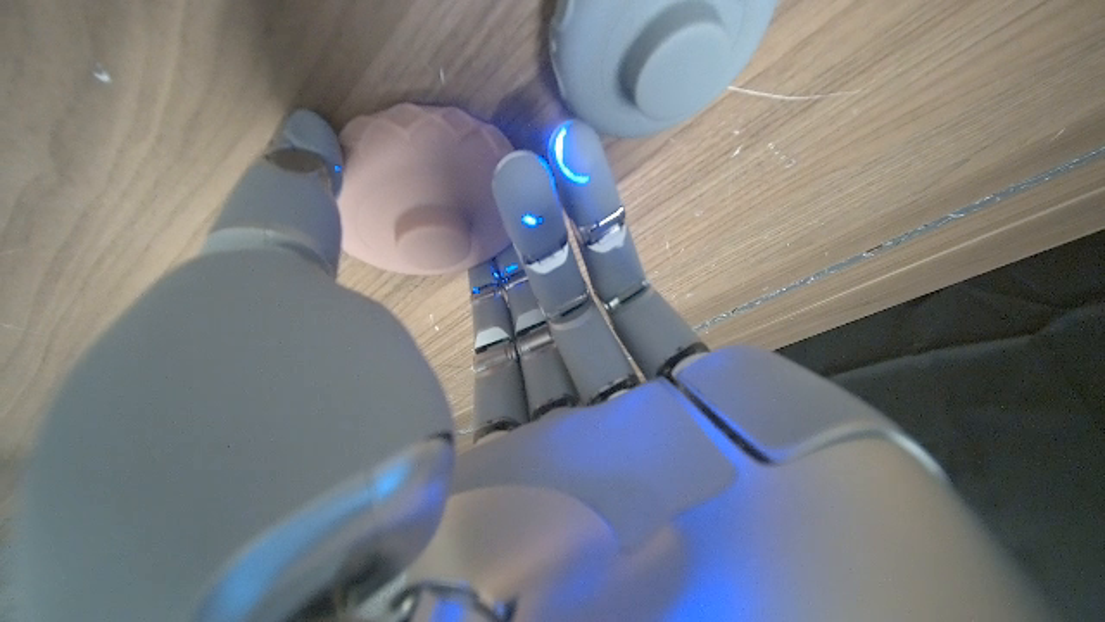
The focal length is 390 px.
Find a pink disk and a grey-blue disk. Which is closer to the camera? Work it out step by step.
Pink disk: at (415, 206), depth ≈ 12.3 cm
Grey-blue disk: at (665, 63), depth ≈ 9.6 cm
Comparison: 9.6 < 12.3
Closer: grey-blue disk
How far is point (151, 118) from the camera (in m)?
0.106
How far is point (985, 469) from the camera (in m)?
0.420
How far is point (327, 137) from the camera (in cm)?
10.9
